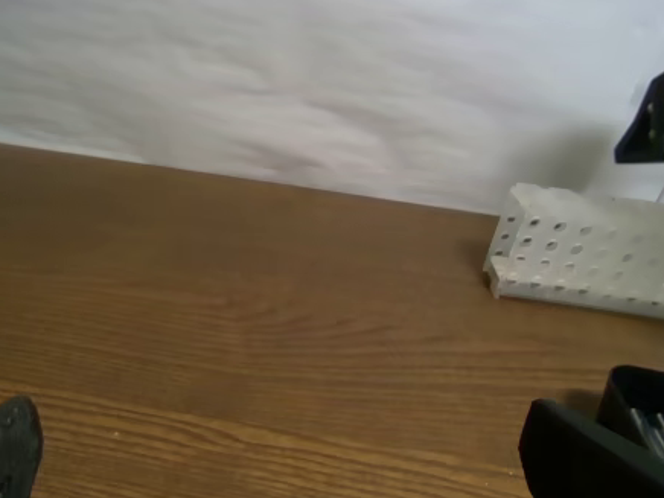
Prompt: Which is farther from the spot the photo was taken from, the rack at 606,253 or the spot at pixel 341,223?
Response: the spot at pixel 341,223

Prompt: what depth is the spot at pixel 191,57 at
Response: 561 millimeters

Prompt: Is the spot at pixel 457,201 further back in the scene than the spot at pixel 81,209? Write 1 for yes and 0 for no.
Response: 1

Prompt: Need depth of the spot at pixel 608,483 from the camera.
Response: 75 millimeters

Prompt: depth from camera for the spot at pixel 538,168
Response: 615 millimeters

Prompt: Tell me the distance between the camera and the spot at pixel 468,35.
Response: 544 millimeters

